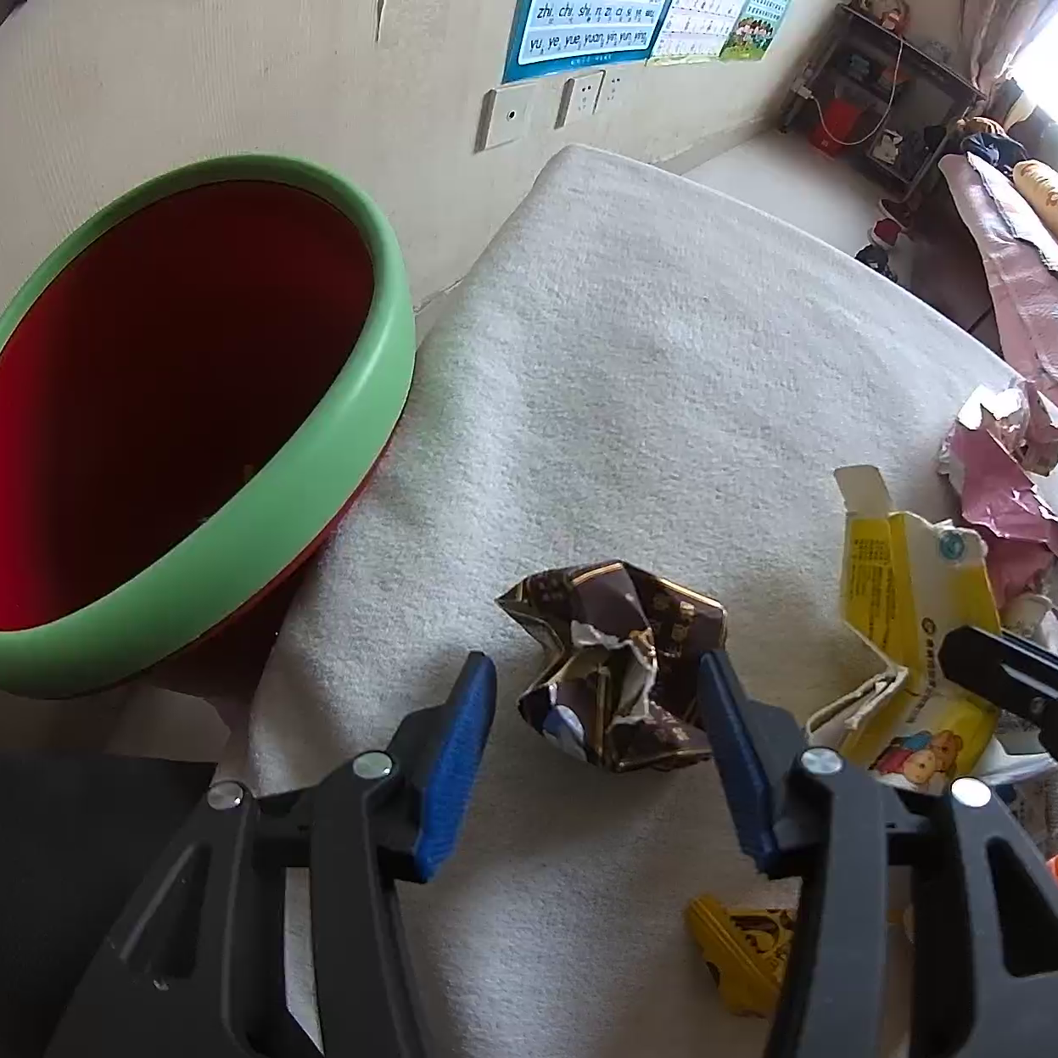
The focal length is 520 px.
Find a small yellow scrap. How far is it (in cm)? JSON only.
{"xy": [739, 949], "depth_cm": 10.4}
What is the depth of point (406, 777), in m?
0.073
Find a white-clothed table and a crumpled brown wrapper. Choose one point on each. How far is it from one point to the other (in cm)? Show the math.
White-clothed table: at (647, 357), depth ≈ 19.9 cm
Crumpled brown wrapper: at (622, 669), depth ≈ 11.3 cm
Difference across the image ≈ 10.1 cm
Depth difference = 19.9 − 11.3 = 8.6 cm
Distance = √(difference across the image² + depth difference²) = √(10.1² + 8.6²) = 13.3 cm
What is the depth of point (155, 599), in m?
0.087
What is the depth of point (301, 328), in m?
0.233
